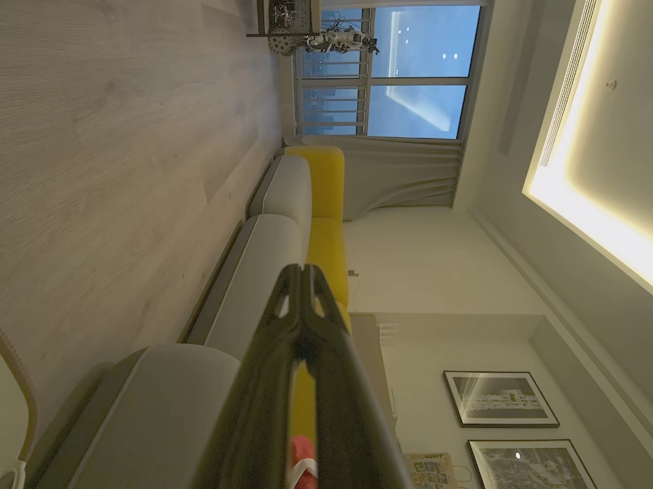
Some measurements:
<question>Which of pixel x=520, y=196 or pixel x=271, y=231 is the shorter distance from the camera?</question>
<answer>pixel x=271, y=231</answer>
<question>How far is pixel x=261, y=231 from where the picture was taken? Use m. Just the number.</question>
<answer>1.71</answer>
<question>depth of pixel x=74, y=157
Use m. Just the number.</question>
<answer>0.62</answer>
